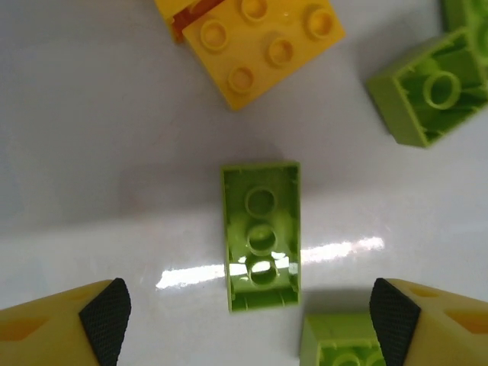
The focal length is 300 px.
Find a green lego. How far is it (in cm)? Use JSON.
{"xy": [432, 89], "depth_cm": 11.4}
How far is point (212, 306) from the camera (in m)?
0.141
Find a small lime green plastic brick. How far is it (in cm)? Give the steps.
Position in the image: (261, 192)
Opposite edges: (225, 238), (298, 235)
Apparent size = √((298 - 225)² + (238 - 235)²) = 73 px
True size ≈ 3.0 cm
Distance = focal length × true size / apparent size = 300 × 3.0 / 73 = 12.3 cm
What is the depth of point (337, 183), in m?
0.135
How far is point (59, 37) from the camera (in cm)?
10.9
